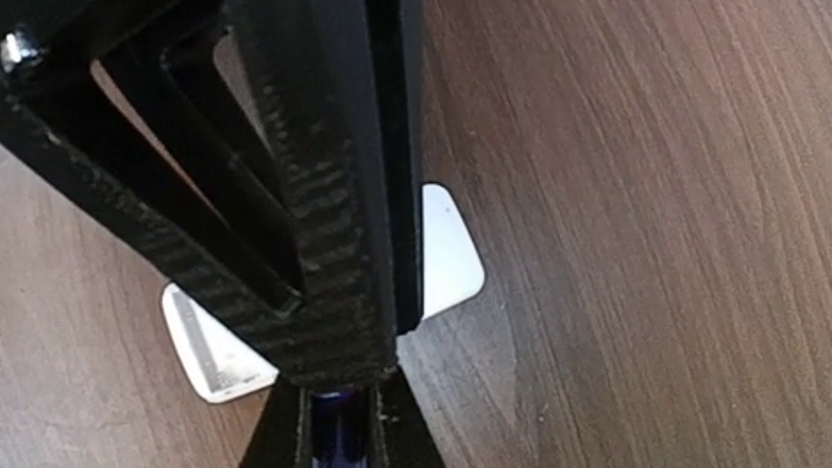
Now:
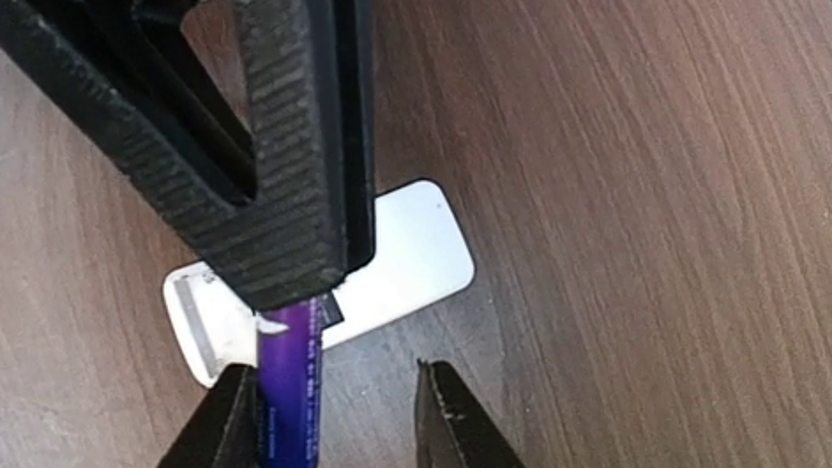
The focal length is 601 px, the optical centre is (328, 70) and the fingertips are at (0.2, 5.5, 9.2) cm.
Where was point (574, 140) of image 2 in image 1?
[589, 136]
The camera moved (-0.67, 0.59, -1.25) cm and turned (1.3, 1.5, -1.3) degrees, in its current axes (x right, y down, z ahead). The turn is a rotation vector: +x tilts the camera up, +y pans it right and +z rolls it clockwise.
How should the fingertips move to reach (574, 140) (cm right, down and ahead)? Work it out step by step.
Same point in image 1: (589, 136)
Lens distortion: large, but it mostly cancels out here
Corrected for the turn = (589, 136) rotated by (-1.3, -1.5, 1.3) degrees = (570, 155)
Parallax in y = 155 - 140 = 15 px
Pixels from centre = 155 - 70 = 85 px
Depth = (focal length × move down - pixels from centre × move ahead) / parallax = (601 × 0.59 - 85 × (-1.25)) / 15 = (354.59 - (-106.25)) / 15 = 460.84 / 15 = 30.7 cm
Right of the camera ≈ 13.4 cm
Down from the camera ≈ 3.8 cm
Offset = (right, down, depth) - fingertips = (13.4, 3.8, 30.7) - (0.2, 5.5, 9.2) = (13.2, -1.7, 21.5) cm
Would closing now pinch that exact spot? no
